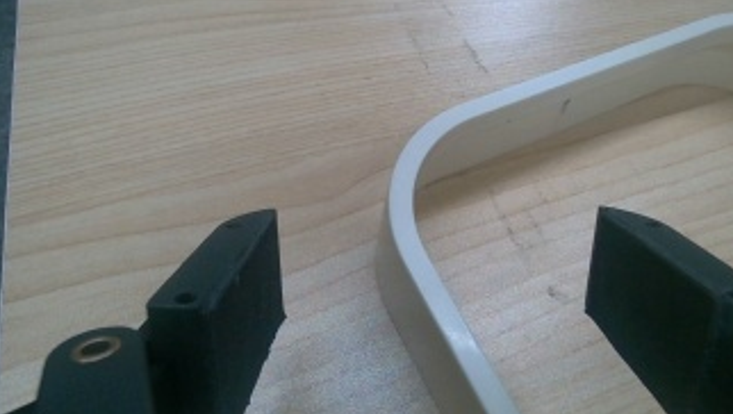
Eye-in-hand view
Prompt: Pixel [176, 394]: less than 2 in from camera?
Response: No

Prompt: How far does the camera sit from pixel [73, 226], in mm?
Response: Seen from the camera, pixel [73, 226] lies at a depth of 152 mm.

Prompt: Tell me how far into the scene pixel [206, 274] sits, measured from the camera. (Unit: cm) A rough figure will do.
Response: From the lens, pixel [206, 274] is about 8 cm away.

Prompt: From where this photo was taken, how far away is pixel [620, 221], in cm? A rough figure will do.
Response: From the lens, pixel [620, 221] is about 9 cm away.

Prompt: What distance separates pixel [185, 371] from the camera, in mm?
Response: From where the picture was taken, pixel [185, 371] is about 68 mm away.

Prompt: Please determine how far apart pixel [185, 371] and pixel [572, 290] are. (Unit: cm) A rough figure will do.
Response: Pixel [572, 290] lies at a distance from pixel [185, 371] of about 12 cm.

